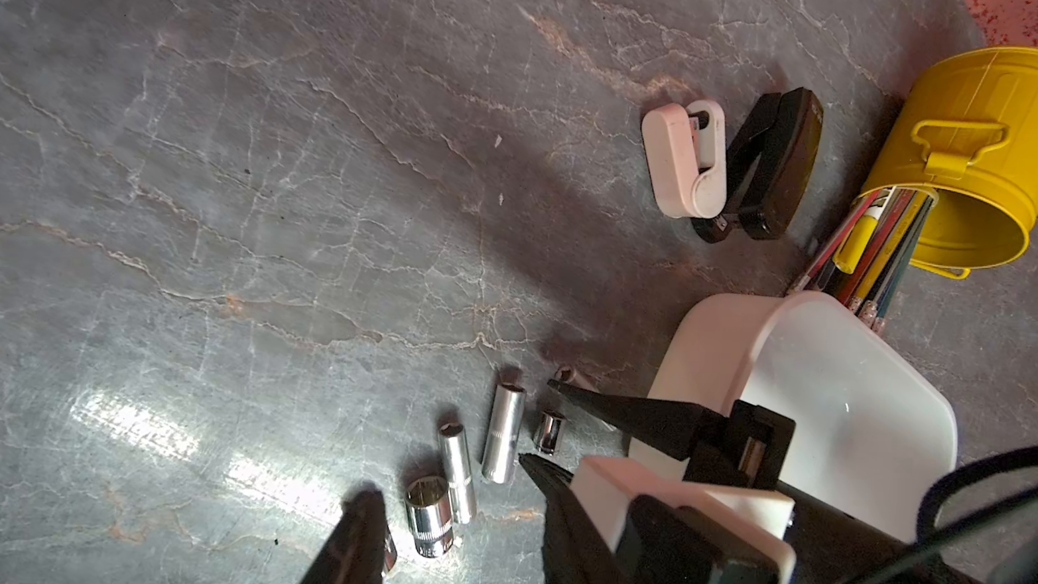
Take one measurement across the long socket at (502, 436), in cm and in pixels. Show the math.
Actual span ≈ 5.5 cm
Edge pixels: (494, 482), (513, 385)
Apparent span = √((513 − 494)² + (482 − 385)²) = 99 px
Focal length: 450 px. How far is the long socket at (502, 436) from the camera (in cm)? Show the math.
Depth = focal length × actual span ÷ apparent span = 450 × 5.5 ÷ 99 = 25.0 cm
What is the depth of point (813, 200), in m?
0.34
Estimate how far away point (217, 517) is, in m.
0.21
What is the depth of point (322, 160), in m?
0.21
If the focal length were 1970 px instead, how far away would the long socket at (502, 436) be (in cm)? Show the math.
Depth = focal length × actual span ÷ apparent span = 1970 × 5.5 ÷ 99 = 109.4 cm
